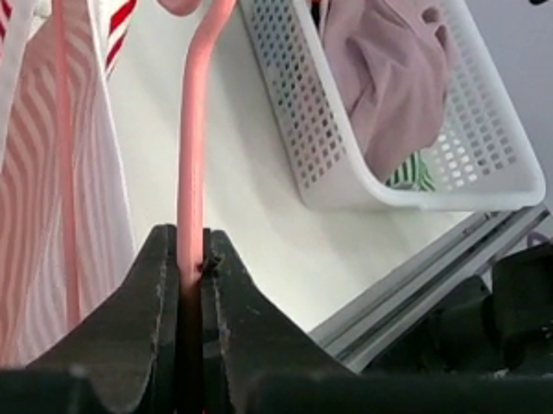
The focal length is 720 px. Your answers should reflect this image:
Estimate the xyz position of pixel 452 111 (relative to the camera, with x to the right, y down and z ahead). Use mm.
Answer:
(185, -103, 776)

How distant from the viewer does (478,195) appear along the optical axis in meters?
0.637

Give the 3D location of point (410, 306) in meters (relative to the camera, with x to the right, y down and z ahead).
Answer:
(0.119, 0.089, 0.677)

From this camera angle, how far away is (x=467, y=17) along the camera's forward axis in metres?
0.773

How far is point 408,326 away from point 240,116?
23.9 centimetres

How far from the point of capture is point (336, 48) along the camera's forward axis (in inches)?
23.35

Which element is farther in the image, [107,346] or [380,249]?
[380,249]

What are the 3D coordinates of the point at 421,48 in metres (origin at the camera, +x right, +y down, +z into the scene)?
(0.118, -0.130, 0.594)

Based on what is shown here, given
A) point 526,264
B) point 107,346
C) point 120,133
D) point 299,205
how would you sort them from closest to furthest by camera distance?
point 107,346, point 120,133, point 526,264, point 299,205

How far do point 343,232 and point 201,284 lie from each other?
0.565 m

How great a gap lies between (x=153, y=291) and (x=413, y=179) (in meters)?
0.649

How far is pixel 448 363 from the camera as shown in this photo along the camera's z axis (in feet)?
2.138

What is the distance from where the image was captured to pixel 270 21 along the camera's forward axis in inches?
25.56

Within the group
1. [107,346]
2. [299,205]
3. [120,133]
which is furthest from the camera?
[299,205]

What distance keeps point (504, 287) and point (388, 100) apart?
18.0 centimetres

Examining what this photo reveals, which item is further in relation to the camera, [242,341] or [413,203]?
[413,203]

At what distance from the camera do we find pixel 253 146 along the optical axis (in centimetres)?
64.3

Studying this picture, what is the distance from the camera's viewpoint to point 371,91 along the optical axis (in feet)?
1.900

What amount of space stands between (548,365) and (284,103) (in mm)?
301

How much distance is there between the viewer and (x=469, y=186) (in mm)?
756

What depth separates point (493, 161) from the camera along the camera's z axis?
2.449 ft

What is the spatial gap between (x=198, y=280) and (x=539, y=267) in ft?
1.729

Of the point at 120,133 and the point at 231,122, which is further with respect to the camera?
the point at 231,122
